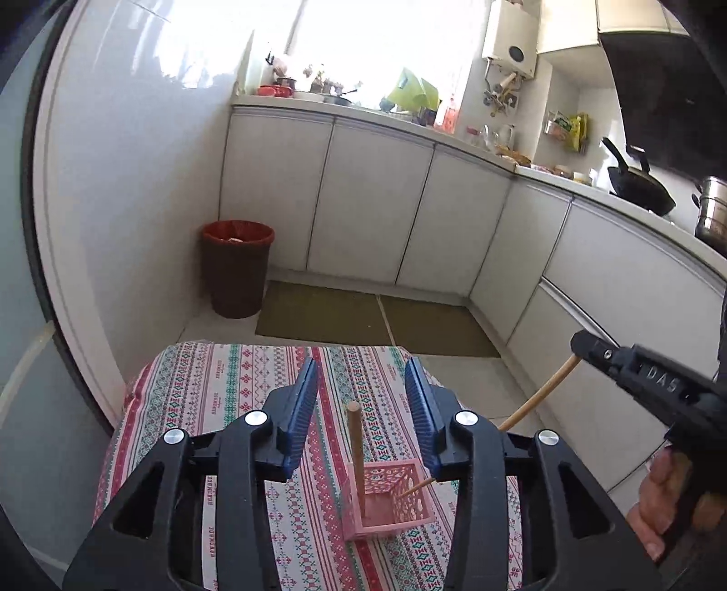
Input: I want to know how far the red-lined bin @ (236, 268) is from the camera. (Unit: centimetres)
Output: 84.1 centimetres
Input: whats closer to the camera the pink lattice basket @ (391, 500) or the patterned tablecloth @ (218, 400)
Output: The pink lattice basket
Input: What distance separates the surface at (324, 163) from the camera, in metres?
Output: 0.955 metres
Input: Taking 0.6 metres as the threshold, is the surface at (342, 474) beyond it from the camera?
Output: No
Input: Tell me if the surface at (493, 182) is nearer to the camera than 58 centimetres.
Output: No
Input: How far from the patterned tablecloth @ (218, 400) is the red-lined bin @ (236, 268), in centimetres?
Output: 56.9 centimetres
